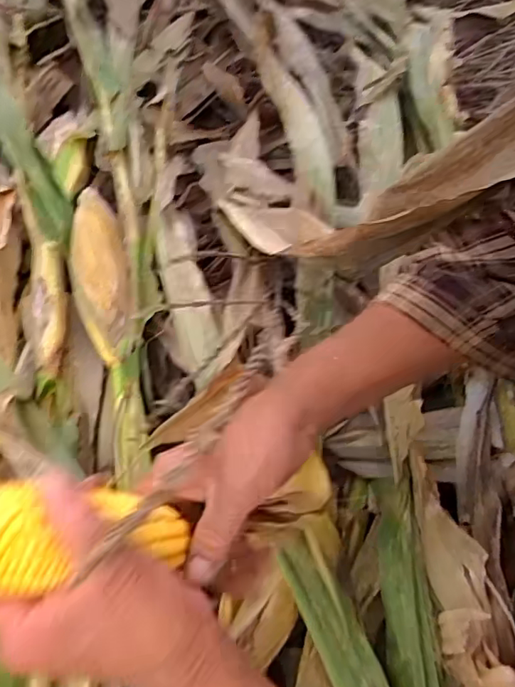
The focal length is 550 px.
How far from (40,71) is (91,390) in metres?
0.609

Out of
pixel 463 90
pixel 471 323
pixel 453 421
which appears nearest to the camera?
pixel 471 323

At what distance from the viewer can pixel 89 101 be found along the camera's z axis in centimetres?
87.5

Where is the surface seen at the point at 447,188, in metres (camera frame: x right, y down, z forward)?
(0.132, -0.108, 0.378)

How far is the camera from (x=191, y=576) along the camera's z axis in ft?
0.920

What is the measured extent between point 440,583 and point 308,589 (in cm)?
10.9

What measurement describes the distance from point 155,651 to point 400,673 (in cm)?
25.2

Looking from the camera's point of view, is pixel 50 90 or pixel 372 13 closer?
pixel 50 90

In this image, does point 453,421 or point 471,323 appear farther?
point 453,421

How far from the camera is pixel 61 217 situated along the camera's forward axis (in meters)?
0.668

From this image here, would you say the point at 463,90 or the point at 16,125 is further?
the point at 463,90

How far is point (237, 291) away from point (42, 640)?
1.096 feet

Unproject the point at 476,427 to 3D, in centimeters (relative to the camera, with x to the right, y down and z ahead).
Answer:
(21.0, 8.1, 52.3)

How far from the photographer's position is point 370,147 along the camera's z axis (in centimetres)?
81.1

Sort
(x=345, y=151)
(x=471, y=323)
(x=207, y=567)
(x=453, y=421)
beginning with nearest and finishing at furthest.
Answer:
(x=207, y=567) < (x=471, y=323) < (x=453, y=421) < (x=345, y=151)

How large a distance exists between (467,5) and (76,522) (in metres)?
1.518

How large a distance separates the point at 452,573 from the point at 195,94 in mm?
929

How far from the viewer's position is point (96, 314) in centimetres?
57.0

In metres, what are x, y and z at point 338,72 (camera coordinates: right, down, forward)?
(0.169, -0.567, 1.143)

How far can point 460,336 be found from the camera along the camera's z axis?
34.0 centimetres

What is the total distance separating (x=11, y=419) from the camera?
472 millimetres

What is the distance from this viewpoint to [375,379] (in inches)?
13.00

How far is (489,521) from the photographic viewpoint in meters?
0.460
